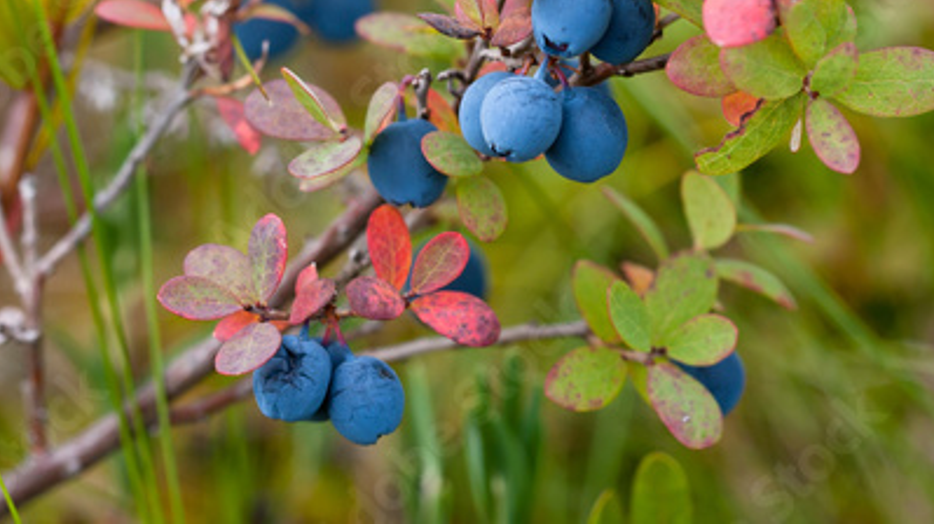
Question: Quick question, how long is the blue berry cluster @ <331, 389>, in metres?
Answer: 0.016m

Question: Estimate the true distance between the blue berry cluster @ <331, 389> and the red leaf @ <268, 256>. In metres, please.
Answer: 0.016m

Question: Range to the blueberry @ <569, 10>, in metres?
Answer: 0.164m

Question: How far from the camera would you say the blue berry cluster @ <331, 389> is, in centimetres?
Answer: 17.7cm

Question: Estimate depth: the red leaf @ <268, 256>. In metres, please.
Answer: 0.178m

